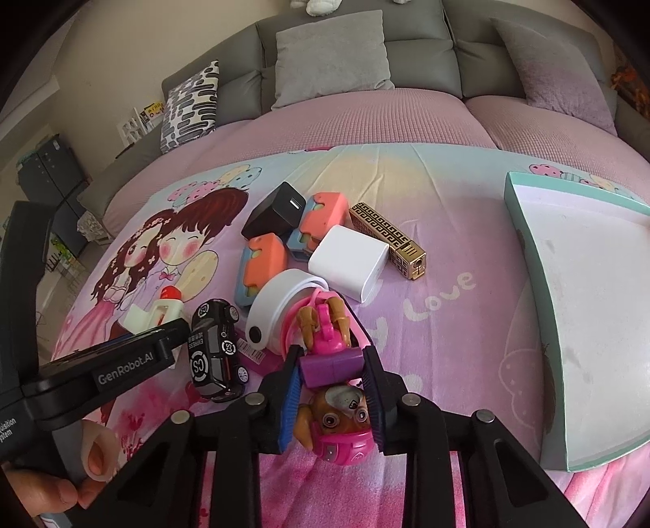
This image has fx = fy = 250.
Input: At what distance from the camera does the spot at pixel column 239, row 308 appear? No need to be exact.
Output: 191 millimeters
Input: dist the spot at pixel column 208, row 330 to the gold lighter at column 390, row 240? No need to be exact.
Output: 136 millimeters
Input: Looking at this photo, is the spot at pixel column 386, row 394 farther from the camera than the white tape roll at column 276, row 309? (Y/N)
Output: N
